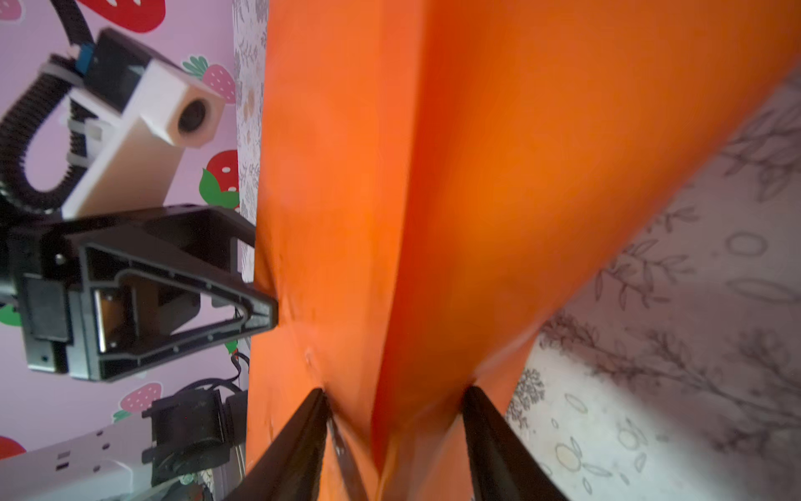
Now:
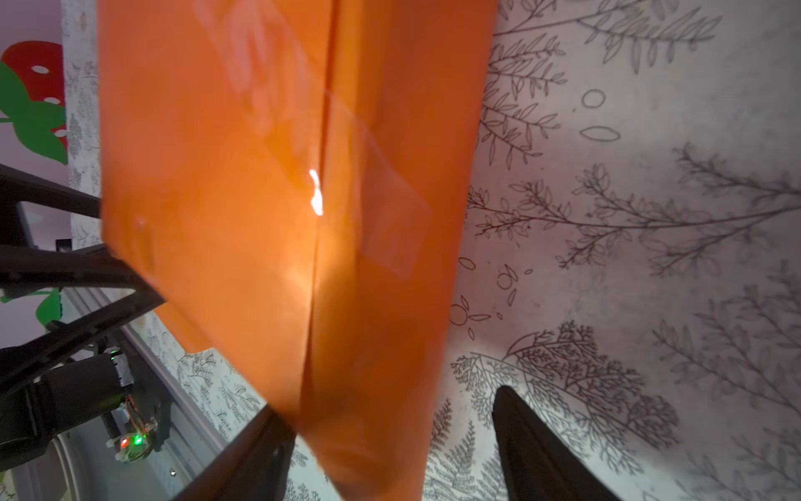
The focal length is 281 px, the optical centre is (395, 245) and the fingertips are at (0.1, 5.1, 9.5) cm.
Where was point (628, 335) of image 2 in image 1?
out of view
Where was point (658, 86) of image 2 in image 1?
out of view
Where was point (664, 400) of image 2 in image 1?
out of view
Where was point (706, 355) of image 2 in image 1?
out of view
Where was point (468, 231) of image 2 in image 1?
[576, 366]
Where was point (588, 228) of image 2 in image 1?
[756, 410]
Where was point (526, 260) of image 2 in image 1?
[657, 423]
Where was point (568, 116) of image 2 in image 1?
[706, 261]
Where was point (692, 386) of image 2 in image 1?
out of view
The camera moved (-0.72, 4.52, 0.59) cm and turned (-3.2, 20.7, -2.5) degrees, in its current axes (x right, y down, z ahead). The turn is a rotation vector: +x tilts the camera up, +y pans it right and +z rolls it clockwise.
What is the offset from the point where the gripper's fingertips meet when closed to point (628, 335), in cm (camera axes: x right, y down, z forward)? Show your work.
In image 1: out of view, so can't triangulate
Depth by eye ≈ 9.7 cm
Right of the camera ≈ 8.1 cm
Down from the camera ≈ 2.9 cm
From the fingertips = (right, down, depth) - fingertips = (8.1, 2.9, 9.7) - (0.1, 5.1, 9.5) = (8.0, -2.2, 0.2) cm
If I closed now, would that point be between the fingertips? no
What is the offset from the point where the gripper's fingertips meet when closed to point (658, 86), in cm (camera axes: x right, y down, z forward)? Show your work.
In image 1: out of view, so can't triangulate
Depth by eye ≈ 8.8 cm
Right of the camera ≈ 8.2 cm
Down from the camera ≈ -4.6 cm
From the fingertips = (right, down, depth) - fingertips = (8.2, -4.6, 8.8) - (0.1, 5.1, 9.5) = (8.1, -9.7, -0.7) cm
If I closed now, would that point be between the fingertips? no
